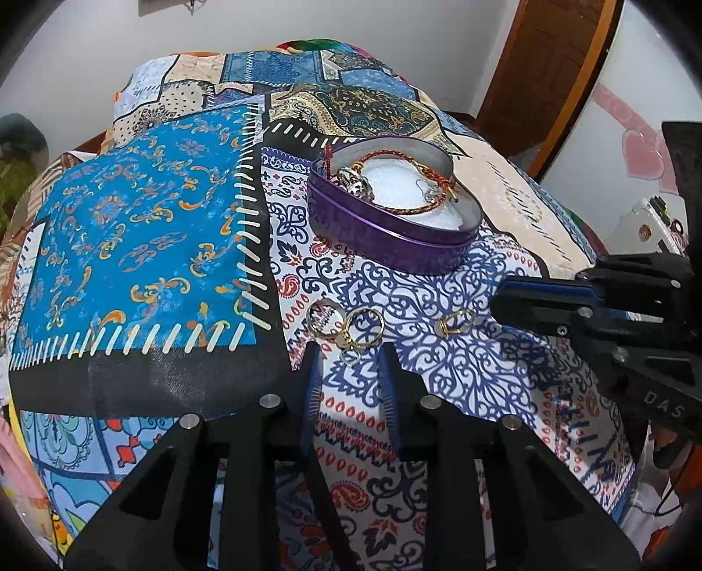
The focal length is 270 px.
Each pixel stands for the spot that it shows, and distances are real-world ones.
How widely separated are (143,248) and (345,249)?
4.66 inches

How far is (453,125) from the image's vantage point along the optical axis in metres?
0.335

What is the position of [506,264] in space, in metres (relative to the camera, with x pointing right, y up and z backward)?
(0.093, 0.011, -0.143)

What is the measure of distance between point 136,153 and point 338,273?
0.737 ft

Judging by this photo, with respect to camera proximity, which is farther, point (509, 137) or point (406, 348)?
point (509, 137)

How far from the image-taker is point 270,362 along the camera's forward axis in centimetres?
11.3

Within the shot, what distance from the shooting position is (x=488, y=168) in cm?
26.8

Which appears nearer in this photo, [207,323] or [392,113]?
[207,323]

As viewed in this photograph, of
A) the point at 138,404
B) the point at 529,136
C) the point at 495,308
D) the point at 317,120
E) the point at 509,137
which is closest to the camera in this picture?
the point at 138,404

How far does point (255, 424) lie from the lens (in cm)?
6.7

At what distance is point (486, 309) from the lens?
134mm

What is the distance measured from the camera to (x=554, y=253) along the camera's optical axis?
0.660 ft

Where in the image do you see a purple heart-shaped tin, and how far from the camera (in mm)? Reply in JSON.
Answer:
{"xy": [386, 240], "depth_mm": 133}

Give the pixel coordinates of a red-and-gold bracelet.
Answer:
(421, 207)

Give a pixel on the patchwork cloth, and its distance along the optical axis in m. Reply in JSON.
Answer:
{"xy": [141, 246], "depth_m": 0.114}

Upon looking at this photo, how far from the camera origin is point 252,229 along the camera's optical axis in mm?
142

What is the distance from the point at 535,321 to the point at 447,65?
2069 millimetres

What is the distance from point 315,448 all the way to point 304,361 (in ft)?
0.121

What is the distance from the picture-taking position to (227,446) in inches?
2.36

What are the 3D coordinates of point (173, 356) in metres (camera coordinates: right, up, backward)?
(-0.075, -0.031, -0.092)

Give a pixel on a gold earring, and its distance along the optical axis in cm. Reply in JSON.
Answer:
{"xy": [456, 323], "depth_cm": 13.1}
